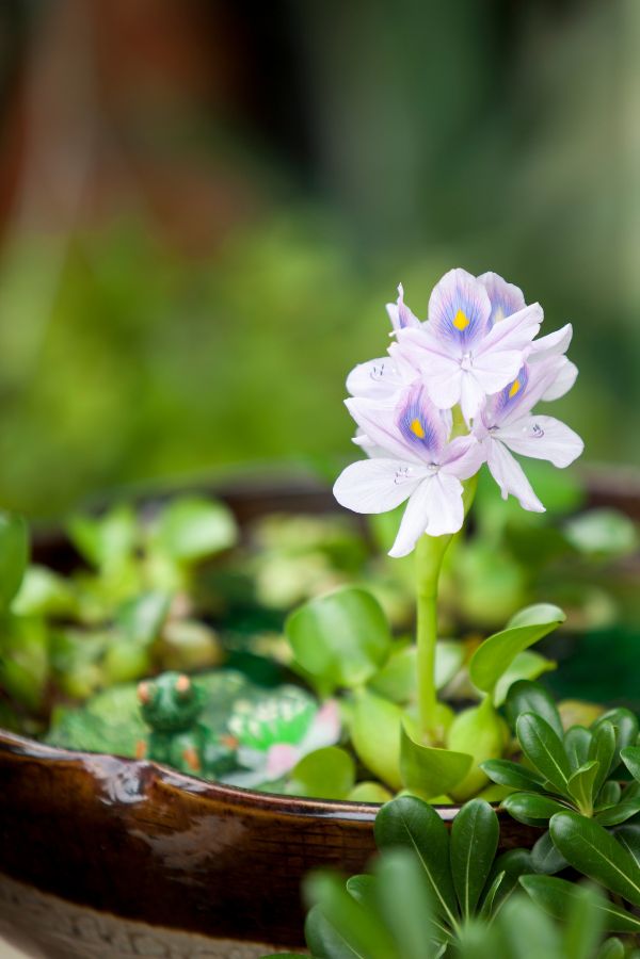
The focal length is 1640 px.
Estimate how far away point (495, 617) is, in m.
0.66
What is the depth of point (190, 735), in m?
0.51
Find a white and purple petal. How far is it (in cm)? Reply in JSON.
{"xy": [377, 484], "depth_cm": 45.5}
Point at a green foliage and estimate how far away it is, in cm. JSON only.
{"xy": [340, 637], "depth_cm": 52.7}
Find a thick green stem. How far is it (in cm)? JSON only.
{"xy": [429, 618], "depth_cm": 47.9}
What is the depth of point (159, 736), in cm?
51.7
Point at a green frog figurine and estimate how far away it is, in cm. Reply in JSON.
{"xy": [181, 728], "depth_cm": 51.2}
